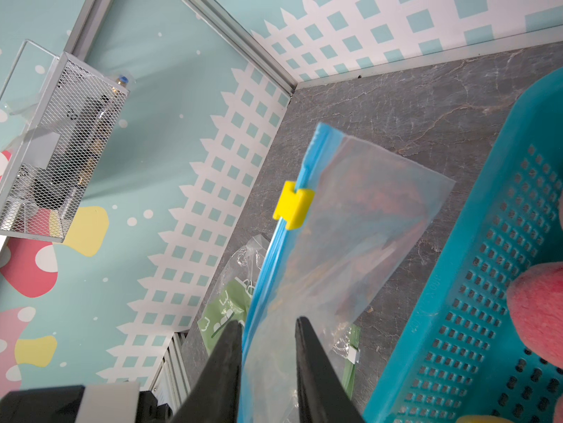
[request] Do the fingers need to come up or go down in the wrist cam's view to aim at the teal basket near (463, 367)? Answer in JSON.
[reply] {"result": "down"}
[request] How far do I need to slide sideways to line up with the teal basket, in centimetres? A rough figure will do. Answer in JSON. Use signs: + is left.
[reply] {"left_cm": -16}
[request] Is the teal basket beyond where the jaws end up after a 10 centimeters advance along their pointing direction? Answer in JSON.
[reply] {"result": false}
